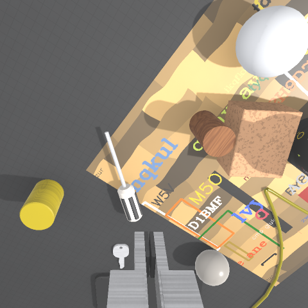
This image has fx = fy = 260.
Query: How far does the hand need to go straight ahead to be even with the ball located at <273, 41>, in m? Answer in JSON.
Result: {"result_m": 0.104}
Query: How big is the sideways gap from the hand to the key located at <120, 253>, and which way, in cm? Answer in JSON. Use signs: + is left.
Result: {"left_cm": 2.5}
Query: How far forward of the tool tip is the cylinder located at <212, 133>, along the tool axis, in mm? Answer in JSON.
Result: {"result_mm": 103}
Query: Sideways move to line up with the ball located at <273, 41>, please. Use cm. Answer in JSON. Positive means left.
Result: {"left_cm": -10.0}
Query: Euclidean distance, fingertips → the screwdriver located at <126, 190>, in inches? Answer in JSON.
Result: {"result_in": 5.8}
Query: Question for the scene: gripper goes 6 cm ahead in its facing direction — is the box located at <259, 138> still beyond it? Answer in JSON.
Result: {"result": true}
